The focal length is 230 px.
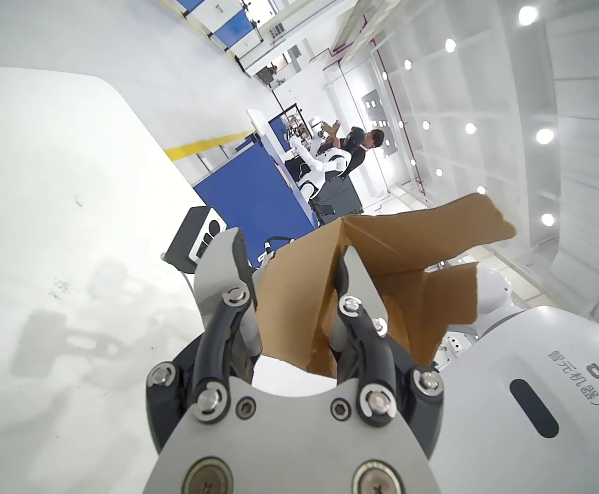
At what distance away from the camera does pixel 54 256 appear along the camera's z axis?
26.0 centimetres

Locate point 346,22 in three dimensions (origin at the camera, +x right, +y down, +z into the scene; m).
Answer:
(1.384, -5.840, 5.261)

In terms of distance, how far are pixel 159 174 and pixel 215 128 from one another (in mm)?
2883

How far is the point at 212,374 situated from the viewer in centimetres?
6.6

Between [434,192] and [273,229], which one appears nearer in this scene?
[273,229]

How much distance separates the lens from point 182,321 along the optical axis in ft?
1.285

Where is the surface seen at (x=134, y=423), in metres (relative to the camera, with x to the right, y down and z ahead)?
(-0.194, 0.209, 0.258)

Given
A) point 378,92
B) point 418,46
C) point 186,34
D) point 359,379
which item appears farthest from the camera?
point 378,92

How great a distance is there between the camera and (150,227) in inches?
16.45

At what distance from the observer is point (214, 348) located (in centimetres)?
7.2

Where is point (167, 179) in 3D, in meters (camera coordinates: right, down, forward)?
(-0.293, -0.176, 0.520)

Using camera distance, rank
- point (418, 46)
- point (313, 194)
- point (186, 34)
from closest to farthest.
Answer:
1. point (313, 194)
2. point (186, 34)
3. point (418, 46)

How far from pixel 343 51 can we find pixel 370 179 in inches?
140.10

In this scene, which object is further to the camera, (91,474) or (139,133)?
(139,133)

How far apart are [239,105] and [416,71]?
4.004 metres

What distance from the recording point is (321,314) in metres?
0.119

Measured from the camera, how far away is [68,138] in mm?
333

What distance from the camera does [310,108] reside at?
6353 mm

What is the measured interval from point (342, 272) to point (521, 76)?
191.15 inches

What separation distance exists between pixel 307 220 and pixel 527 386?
1.054 metres

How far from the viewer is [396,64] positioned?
528.0cm

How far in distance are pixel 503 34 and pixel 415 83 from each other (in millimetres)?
2509

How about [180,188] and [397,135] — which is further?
[397,135]
